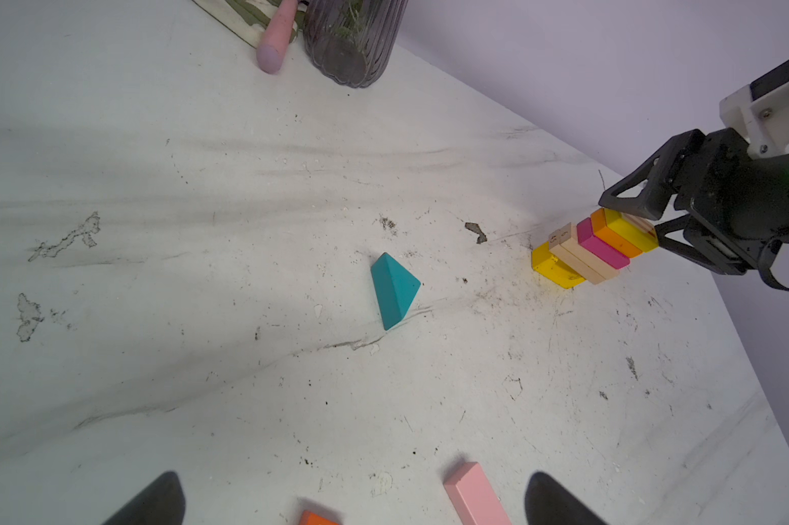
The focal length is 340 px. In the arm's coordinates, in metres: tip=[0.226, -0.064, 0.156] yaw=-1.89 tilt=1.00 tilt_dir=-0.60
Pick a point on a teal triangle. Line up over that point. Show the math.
Teal triangle: pixel (393, 289)
Where the gripper would land: (263, 494)
Offset right in the image ≈ 0.085 m
Offset up in the image ≈ 0.138 m
Image right, in the arm's axes = (cos(yaw), sin(yaw)) = (cos(-1.89), sin(-1.89)) = (-0.314, -0.949)
Image up, in the arm's axes = (-sin(yaw), cos(yaw)) = (0.949, -0.314)
Move = offset right × image right + offset up × image up = 0.085 × (-0.314, -0.949) + 0.138 × (0.949, -0.314) = (0.104, -0.124) m
Goal = tip + move = (0.226, -0.064) + (0.104, -0.124) = (0.330, -0.188) m
Distance to move = √(0.104² + (-0.124)²) = 0.162 m
Lined up to begin with (within 0.02 m)? 0.162 ≥ 0.02, so no
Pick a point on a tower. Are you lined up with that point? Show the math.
Tower: pixel (588, 247)
Where the gripper would land: (263, 494)
Offset right in the image ≈ 0.311 m
Offset up in the image ≈ 0.216 m
Image right, in the arm's axes = (cos(yaw), sin(yaw)) = (cos(-1.89), sin(-1.89)) = (-0.314, -0.949)
Image up, in the arm's axes = (-sin(yaw), cos(yaw)) = (0.949, -0.314)
Move = offset right × image right + offset up × image up = 0.311 × (-0.314, -0.949) + 0.216 × (0.949, -0.314) = (0.107, -0.363) m
Goal = tip + move = (0.226, -0.064) + (0.107, -0.363) = (0.333, -0.427) m
Distance to move = √(0.107² + (-0.363)²) = 0.378 m
Lined up (within 0.02 m)? 0.378 ≥ 0.02, so no
